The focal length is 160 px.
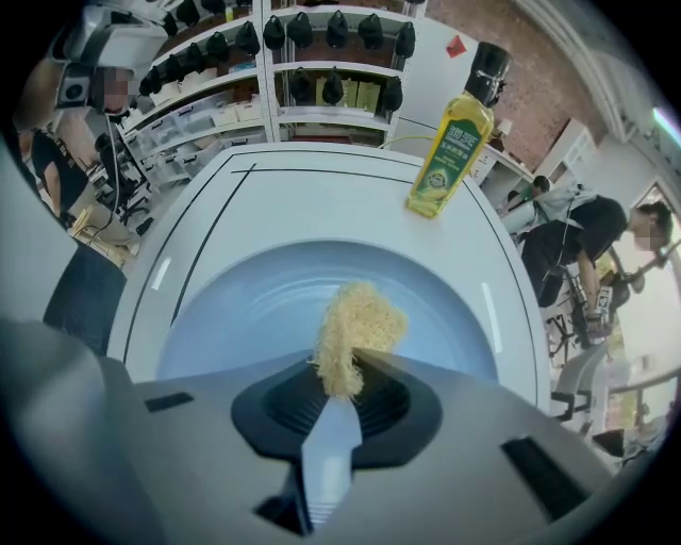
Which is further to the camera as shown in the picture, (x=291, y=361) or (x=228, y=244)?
(x=228, y=244)

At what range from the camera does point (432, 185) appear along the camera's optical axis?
15.8 cm

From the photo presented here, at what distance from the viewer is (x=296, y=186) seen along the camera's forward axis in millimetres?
212

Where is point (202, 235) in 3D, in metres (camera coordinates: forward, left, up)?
(0.163, 0.170, 0.042)

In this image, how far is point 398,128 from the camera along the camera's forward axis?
1.03 metres

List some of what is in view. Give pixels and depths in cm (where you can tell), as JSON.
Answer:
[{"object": "green label", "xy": [450, 148], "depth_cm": 11.7}, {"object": "yellow bottle", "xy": [475, 110]}]

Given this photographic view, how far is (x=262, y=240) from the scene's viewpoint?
0.539 feet

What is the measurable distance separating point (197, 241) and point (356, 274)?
0.20 meters

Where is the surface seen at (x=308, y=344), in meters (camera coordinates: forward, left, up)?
(0.118, 0.025, -0.059)

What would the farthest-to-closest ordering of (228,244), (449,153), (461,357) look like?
1. (228,244)
2. (449,153)
3. (461,357)

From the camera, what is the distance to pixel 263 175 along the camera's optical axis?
0.738ft

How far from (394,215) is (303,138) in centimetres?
184.5

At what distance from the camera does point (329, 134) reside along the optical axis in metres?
1.46

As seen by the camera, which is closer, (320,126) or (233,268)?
(233,268)

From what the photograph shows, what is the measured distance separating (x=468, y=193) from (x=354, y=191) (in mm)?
247

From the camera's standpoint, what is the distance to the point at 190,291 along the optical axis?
0.425 ft

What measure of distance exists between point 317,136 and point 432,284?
6.530 feet

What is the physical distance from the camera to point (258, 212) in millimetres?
184
